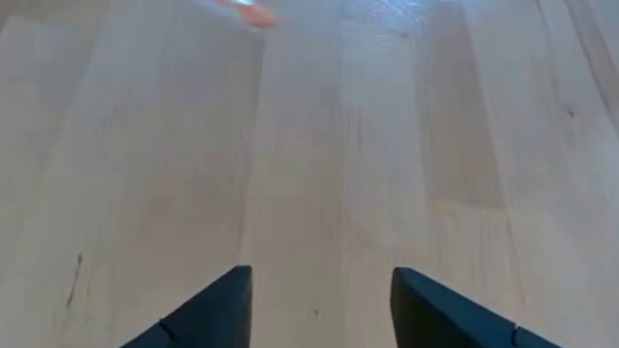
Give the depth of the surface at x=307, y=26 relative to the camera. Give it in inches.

11.7

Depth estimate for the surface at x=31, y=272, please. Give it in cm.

17.4

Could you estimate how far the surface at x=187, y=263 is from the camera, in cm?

19.3

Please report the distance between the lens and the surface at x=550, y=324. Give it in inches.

8.8

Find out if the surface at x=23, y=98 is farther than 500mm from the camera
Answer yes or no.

No

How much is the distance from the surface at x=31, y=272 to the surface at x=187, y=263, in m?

0.062

